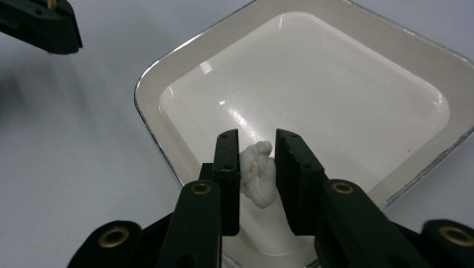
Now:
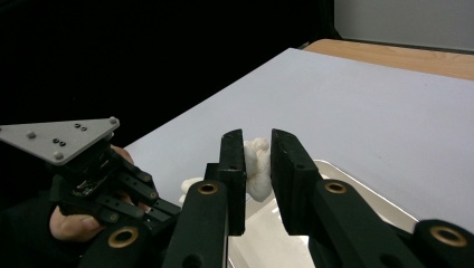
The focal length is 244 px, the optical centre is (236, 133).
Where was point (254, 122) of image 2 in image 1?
out of view
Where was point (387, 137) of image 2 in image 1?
out of view
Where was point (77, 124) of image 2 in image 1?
out of view
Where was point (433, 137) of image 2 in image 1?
out of view
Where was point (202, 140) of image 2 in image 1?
out of view
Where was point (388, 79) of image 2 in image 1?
out of view
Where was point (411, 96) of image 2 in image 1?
out of view
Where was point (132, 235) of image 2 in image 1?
on the gripper
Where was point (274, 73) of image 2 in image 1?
out of view
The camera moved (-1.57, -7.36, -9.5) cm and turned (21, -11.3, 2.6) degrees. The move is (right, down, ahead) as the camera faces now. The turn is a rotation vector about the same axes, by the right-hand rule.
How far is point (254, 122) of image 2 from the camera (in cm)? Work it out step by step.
In image 1: out of view, so can't triangulate
Estimated depth: about 42.6 cm
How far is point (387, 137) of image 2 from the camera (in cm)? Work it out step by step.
In image 1: out of view, so can't triangulate
Estimated depth: about 29.5 cm
